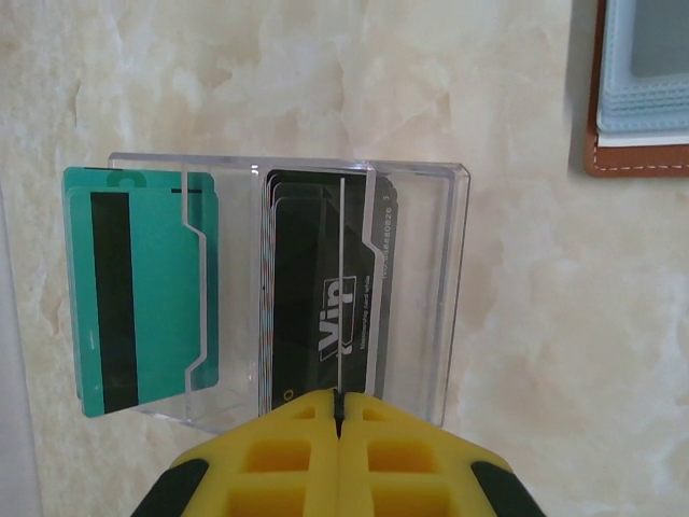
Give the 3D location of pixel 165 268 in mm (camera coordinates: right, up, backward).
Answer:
(-67, -3, -165)

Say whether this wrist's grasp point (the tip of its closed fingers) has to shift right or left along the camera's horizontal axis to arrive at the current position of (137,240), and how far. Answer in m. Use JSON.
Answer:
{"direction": "left", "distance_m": 0.075}

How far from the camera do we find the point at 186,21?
0.21 meters

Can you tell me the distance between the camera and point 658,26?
0.11 m

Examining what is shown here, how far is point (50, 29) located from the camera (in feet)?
0.88

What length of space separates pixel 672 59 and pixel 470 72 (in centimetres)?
5.7

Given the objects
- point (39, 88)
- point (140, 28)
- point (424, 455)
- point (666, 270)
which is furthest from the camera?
point (39, 88)

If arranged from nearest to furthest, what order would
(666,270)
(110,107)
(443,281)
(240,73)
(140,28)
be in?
(666,270)
(443,281)
(240,73)
(140,28)
(110,107)

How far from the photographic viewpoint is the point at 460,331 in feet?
0.54

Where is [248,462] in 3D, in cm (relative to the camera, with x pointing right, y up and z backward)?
(-1.4, -3.2, -6.7)

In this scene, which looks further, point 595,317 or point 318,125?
point 318,125

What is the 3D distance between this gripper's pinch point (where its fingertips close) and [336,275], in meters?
0.06

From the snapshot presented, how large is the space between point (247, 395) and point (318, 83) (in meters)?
0.15

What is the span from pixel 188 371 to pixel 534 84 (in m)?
0.17

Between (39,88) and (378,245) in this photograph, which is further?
(39,88)

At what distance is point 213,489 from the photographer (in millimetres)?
57

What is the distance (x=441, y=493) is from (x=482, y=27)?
0.478 feet

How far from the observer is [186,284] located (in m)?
0.17

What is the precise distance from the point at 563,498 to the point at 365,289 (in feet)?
0.34

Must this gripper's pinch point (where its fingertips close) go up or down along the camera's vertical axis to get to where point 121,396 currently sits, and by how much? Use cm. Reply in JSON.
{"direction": "down", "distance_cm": 1.9}

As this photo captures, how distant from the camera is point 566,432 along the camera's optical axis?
0.15 meters

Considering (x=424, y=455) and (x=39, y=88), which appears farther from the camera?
(x=39, y=88)

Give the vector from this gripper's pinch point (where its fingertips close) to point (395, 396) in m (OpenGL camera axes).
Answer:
(0.024, -0.023, -0.087)

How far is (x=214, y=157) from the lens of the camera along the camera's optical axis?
0.21 m

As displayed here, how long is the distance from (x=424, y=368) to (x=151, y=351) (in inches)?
4.33

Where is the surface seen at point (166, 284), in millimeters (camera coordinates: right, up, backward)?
(-67, -9, -166)

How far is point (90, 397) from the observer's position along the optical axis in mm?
158
